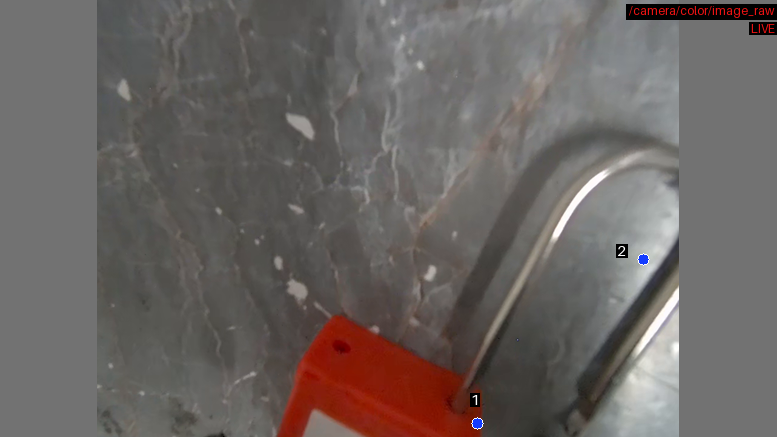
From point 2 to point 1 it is 4.4 centimeters.
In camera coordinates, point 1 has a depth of 8.3 centimeters.
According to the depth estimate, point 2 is 7.7 centimeters from the camera.
